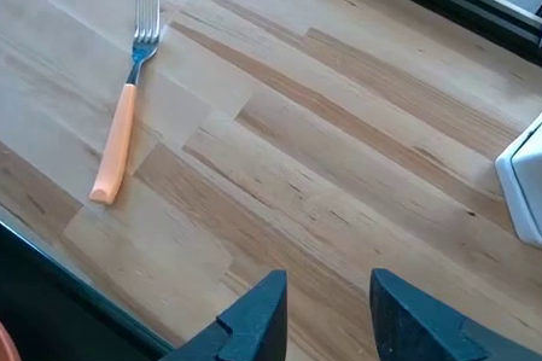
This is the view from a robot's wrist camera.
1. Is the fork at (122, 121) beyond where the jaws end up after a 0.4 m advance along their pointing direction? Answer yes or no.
No.
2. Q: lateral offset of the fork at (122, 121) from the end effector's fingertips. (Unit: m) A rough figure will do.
Left: 0.16 m.
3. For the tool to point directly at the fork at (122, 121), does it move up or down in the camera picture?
Up.
